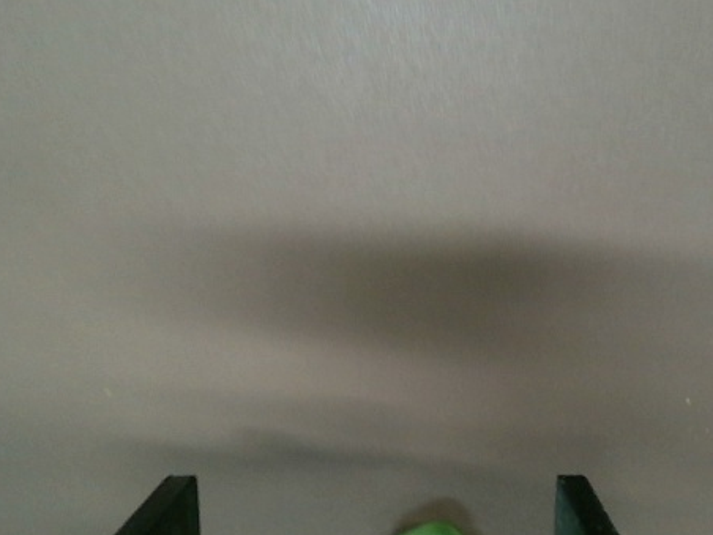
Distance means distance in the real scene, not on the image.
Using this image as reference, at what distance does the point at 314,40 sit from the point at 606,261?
4.21 inches

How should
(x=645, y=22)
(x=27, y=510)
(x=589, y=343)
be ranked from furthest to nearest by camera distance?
(x=27, y=510) > (x=589, y=343) > (x=645, y=22)

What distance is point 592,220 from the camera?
17.5 cm

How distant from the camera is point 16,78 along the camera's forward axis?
0.19 meters

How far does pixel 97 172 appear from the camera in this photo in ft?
0.62

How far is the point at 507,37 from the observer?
0.17 metres

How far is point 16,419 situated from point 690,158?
22.6cm

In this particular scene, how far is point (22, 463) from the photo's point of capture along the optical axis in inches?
8.39

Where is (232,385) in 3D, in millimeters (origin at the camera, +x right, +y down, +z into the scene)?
(-39, 37, 199)

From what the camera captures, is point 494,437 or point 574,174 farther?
point 494,437

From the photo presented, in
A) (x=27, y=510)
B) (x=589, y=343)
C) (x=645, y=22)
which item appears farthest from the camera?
(x=27, y=510)

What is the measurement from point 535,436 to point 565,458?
0.01 m

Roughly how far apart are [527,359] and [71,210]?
146mm

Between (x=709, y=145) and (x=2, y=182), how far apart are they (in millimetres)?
210

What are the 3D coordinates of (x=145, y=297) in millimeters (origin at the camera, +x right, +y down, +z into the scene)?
(-65, 9, 196)

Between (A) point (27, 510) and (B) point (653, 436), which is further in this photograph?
(A) point (27, 510)

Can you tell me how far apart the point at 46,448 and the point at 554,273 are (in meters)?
0.17

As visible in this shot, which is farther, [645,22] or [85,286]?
[85,286]

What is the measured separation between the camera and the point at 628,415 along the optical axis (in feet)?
0.61

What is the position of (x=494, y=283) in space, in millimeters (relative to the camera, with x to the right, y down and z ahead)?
(42, 5, 183)

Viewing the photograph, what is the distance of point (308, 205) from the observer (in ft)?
0.60

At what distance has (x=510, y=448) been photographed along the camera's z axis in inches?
7.62

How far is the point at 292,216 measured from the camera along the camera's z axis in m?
0.18
